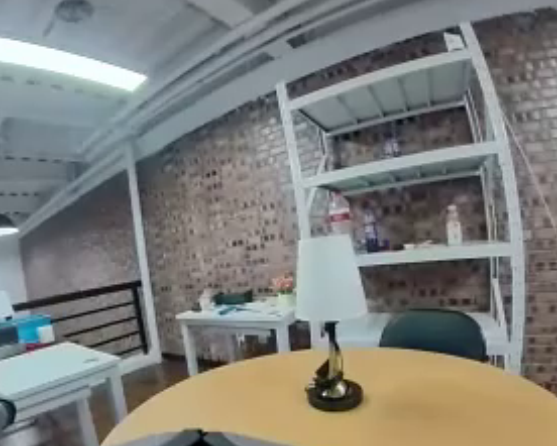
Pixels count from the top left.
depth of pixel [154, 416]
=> 2.0 feet.
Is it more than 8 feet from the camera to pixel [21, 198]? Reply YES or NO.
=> YES.
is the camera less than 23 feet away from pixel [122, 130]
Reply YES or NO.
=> YES.
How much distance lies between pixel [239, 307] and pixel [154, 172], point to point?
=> 6.9 feet.
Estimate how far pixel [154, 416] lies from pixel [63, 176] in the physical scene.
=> 16.6 feet.
